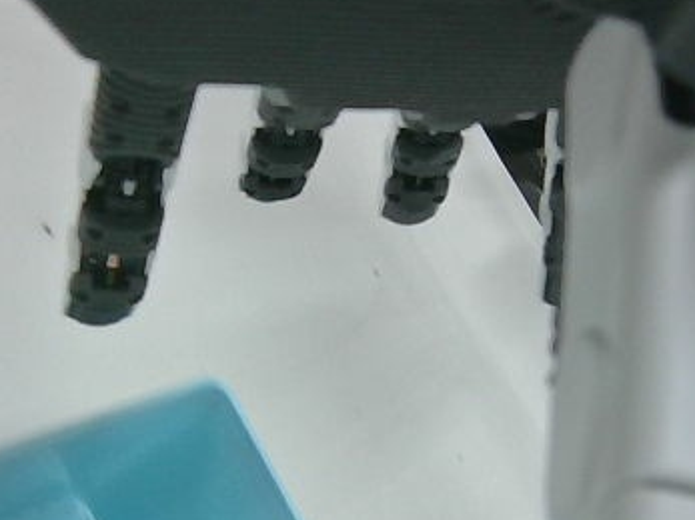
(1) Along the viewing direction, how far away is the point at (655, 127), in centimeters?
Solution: 8.0 cm from the camera.
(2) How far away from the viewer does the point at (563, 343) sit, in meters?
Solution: It's 0.085 m away.
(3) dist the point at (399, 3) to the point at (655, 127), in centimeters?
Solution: Roughly 3.0 cm.
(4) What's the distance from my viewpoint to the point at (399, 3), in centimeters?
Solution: The depth is 9.5 cm.
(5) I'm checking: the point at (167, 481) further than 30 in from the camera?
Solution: Nope.
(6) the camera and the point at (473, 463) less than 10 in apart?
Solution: Nope.
